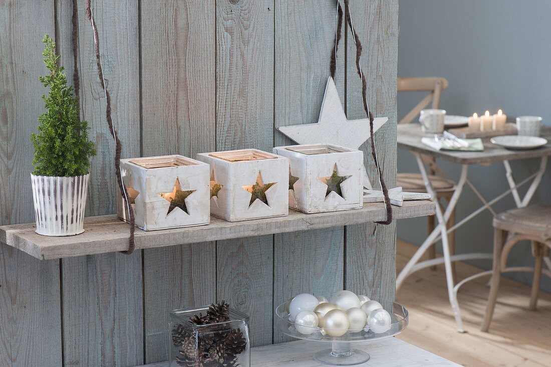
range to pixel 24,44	1.68 m.
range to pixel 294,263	1.95 m.
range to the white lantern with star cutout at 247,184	1.73 m.
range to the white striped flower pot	1.62 m.
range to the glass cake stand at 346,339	1.82 m.
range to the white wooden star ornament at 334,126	1.92 m.
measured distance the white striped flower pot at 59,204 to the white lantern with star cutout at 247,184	0.31 m.
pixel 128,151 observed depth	1.78 m.
